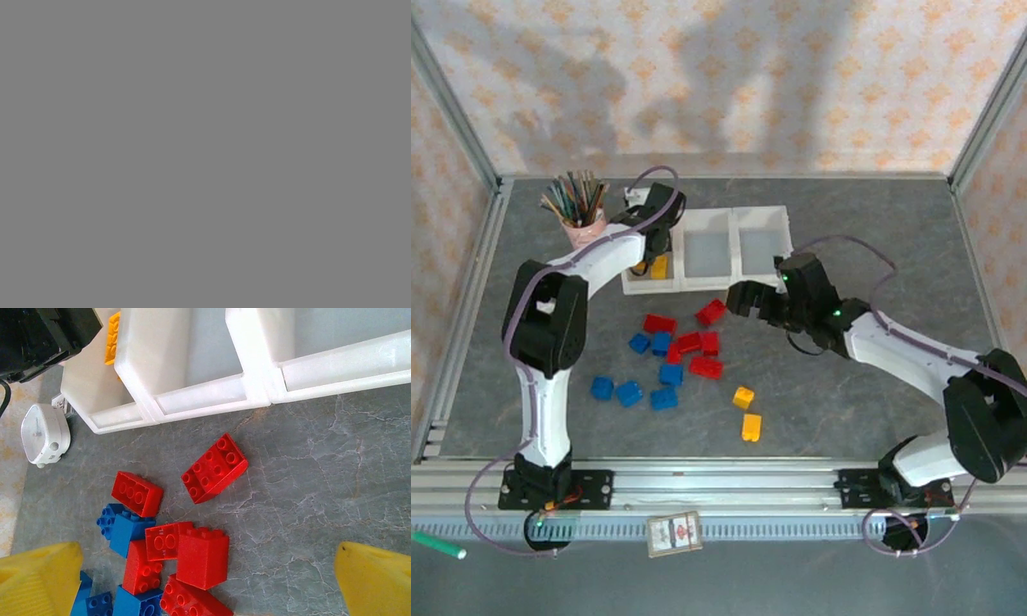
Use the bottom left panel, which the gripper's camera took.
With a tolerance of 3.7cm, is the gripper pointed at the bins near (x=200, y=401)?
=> yes
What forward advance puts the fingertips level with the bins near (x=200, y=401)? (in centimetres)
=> 14.8cm
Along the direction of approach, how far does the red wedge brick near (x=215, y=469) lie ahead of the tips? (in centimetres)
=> 12.1cm
